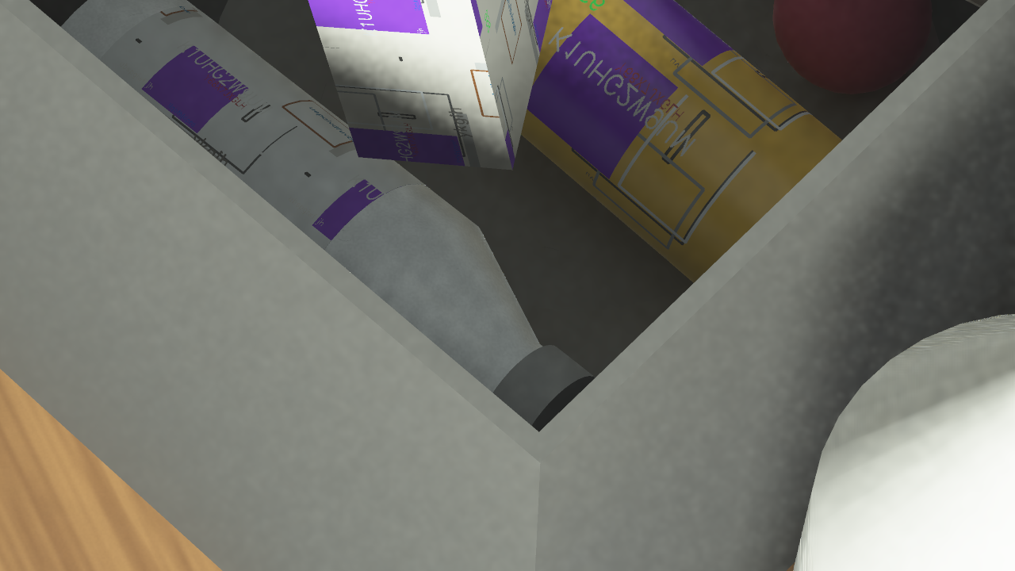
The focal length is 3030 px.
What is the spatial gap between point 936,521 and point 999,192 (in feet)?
0.68

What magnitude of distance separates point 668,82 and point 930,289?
0.10m

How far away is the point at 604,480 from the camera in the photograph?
59.5cm

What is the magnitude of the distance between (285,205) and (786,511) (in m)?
0.14

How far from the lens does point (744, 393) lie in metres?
0.64

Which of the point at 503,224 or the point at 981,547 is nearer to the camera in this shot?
the point at 981,547

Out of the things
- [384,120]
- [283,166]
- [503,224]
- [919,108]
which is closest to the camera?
[919,108]

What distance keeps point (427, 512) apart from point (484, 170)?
22.3 cm

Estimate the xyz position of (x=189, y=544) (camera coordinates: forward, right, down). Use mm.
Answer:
(785, -82, 67)

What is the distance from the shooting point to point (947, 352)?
527mm

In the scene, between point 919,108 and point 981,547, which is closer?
point 981,547

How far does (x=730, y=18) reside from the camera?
85.6cm

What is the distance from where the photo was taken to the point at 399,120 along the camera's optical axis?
0.69 metres

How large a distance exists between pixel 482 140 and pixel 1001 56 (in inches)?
4.97

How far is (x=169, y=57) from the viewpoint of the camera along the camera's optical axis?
76.6 cm

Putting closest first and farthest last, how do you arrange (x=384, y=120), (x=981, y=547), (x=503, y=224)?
(x=981, y=547) < (x=384, y=120) < (x=503, y=224)

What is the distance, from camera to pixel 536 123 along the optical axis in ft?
2.58

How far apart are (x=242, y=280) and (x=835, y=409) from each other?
0.549 ft

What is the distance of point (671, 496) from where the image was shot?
0.64m

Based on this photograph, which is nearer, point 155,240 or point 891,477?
point 891,477

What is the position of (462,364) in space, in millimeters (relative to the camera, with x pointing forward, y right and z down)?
(731, -11, 19)

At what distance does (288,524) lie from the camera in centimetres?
70.6

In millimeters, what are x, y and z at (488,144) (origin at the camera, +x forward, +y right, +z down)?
(688, -4, -32)
